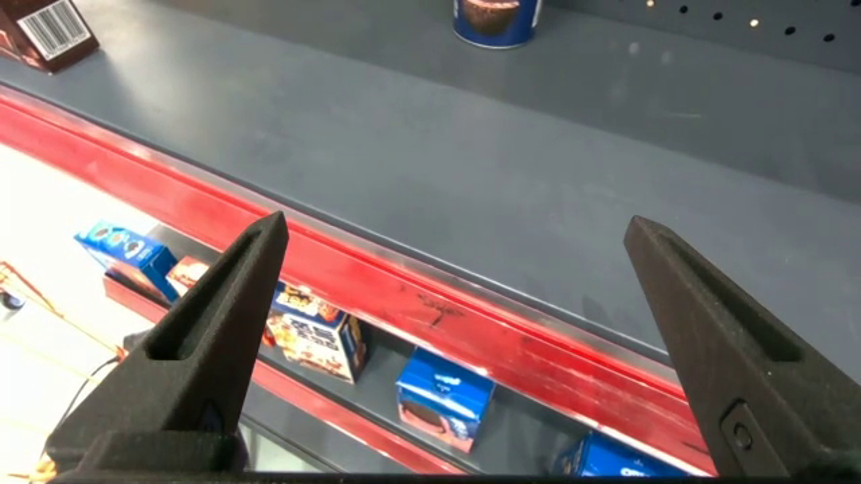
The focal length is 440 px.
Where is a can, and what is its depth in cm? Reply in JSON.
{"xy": [494, 22], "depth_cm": 34.4}
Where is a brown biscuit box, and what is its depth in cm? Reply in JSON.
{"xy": [46, 34], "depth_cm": 31.6}
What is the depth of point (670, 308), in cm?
10.2
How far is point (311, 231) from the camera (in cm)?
25.6
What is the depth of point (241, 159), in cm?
27.1
